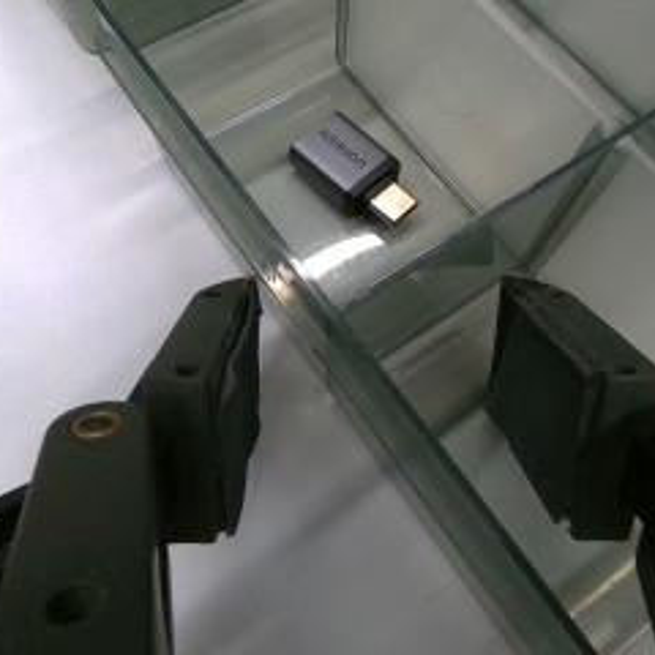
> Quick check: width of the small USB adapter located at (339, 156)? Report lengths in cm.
Around 1.4 centimetres.
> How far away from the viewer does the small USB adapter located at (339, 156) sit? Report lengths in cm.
Around 11.8 centimetres.
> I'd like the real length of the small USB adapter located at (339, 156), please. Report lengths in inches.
Around 1.0 inches.
